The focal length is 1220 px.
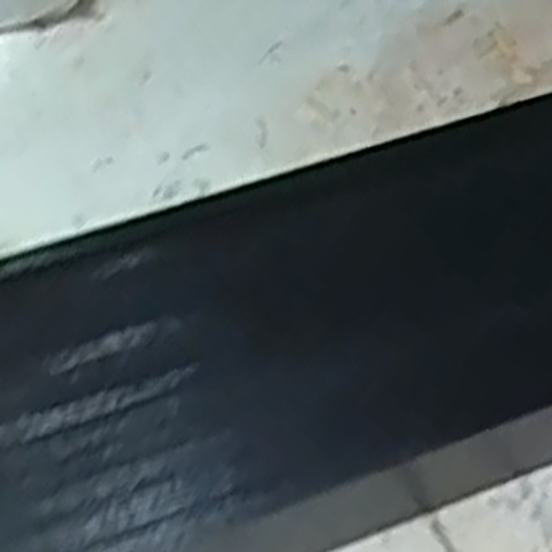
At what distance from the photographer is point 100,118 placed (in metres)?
0.65

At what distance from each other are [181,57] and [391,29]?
0.12 m

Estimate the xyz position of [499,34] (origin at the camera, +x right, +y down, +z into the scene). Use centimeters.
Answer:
(13.0, -14.0, 70.4)

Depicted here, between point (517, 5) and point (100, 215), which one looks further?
point (517, 5)

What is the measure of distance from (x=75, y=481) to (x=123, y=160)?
21.3 cm

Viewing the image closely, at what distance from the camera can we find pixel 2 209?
60.1 cm

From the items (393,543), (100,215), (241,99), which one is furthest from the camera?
(241,99)

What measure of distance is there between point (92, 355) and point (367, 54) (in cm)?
27.8

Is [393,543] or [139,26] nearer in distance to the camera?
[393,543]

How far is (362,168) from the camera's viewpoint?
55.7 cm

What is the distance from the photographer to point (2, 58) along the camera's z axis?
672 mm

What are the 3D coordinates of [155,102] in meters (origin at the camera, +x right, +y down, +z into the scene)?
(-0.065, -0.095, 0.657)

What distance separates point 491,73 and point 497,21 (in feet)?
0.16

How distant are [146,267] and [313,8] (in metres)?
0.26

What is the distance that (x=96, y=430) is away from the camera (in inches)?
18.52

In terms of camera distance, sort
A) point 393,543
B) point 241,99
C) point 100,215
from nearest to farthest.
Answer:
point 393,543, point 100,215, point 241,99

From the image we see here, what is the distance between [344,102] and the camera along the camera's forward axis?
0.65m

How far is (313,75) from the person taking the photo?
0.67 m

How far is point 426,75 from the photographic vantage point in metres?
0.68

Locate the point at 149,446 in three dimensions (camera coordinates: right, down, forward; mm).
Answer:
(-48, 64, 460)

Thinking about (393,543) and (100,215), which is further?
(100,215)

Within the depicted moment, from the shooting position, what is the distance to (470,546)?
0.50 meters

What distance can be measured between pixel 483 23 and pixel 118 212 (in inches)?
9.93
